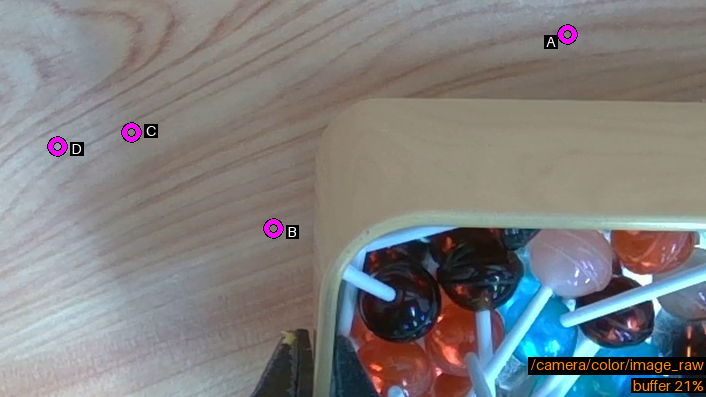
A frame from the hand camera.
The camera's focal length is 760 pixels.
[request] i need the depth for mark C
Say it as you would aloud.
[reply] Sixteen centimetres
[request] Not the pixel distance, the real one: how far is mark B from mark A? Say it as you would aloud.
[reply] Eight centimetres
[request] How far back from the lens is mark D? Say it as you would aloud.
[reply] Fifteen centimetres
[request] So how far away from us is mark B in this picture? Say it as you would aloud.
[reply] Seventeen centimetres
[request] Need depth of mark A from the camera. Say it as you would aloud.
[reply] Sixteen centimetres
